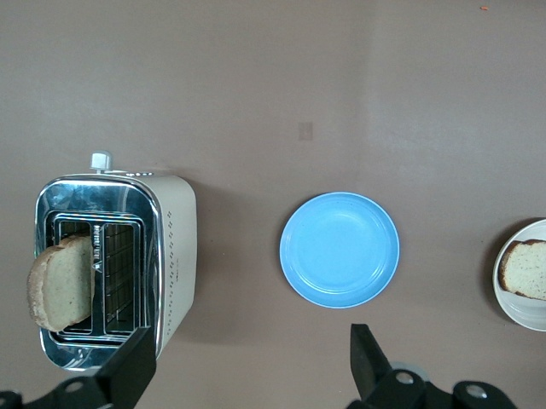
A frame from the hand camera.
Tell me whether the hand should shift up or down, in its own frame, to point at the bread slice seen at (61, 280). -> down
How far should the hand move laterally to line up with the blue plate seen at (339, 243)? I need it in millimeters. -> right: 119 millimeters
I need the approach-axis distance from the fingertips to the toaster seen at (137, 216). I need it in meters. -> approx. 0.221 meters
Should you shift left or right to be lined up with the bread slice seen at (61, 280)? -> left
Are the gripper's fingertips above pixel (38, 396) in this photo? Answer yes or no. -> yes
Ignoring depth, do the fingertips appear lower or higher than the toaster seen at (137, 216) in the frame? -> lower
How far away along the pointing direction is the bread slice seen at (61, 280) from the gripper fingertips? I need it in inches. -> approx. 8.1 inches
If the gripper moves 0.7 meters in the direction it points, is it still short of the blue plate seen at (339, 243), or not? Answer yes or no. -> no
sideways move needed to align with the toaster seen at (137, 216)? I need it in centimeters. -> left: 15.0 centimeters
